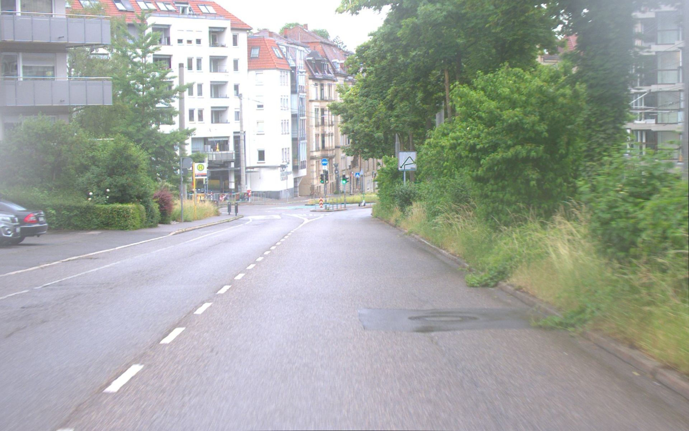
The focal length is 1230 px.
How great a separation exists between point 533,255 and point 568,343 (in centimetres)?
613

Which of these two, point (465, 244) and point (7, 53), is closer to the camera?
point (465, 244)

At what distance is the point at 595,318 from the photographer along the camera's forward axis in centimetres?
1292

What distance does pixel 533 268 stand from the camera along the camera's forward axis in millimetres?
18116

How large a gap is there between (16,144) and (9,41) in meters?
5.50

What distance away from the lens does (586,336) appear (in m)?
12.7

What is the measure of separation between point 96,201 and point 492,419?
43967mm

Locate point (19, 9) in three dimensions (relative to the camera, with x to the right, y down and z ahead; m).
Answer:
(-15.64, -9.69, 59.56)

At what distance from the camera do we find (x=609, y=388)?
31.2 ft

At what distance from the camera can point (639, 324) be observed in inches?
453

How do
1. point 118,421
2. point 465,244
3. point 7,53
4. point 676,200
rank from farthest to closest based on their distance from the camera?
point 7,53 → point 465,244 → point 676,200 → point 118,421

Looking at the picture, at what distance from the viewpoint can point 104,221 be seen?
50.5m

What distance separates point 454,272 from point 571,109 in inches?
144

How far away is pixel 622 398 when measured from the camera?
9.01 m

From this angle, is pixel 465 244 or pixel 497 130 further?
pixel 465 244

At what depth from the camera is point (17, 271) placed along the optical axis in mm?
25076

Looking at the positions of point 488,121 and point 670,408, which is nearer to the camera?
point 670,408

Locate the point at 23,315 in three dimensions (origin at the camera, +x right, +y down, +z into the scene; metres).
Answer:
(-4.00, 1.31, 15.43)

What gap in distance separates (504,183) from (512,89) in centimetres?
178

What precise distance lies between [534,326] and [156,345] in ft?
14.0

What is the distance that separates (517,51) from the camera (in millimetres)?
26901

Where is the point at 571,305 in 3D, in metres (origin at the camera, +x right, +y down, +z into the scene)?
(2.71, 1.11, 14.50)

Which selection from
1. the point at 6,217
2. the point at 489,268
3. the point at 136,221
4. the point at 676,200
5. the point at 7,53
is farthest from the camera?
the point at 7,53
